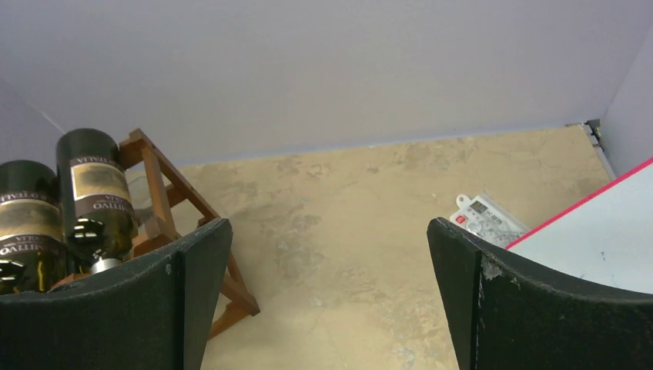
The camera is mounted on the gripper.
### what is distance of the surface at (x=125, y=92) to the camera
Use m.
0.705 metres.

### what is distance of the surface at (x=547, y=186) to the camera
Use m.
0.573 metres.

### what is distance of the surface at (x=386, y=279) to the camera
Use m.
0.545 metres.

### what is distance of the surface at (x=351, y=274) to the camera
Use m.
0.565 metres.

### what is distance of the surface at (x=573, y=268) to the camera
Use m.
0.399 metres.

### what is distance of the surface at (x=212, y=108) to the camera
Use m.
0.716 metres.

